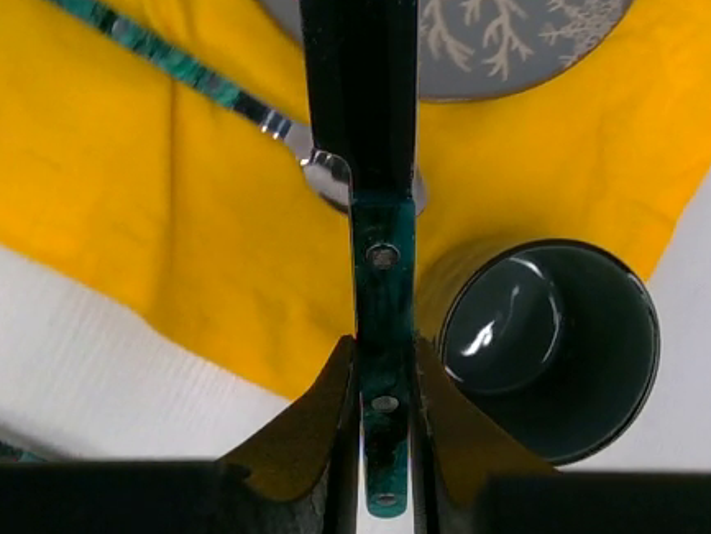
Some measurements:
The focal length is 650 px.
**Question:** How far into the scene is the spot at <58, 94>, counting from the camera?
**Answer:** About 11.5 inches

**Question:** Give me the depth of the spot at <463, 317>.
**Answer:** About 12.5 inches

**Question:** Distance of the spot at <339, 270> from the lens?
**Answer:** About 12.4 inches

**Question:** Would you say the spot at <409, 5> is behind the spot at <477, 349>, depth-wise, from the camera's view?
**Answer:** No

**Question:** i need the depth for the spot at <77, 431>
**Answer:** About 12.3 inches

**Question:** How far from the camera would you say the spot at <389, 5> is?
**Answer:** About 3.5 inches

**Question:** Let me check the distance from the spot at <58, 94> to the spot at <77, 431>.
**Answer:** About 6.1 inches

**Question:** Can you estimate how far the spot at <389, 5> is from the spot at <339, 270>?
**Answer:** About 9.0 inches

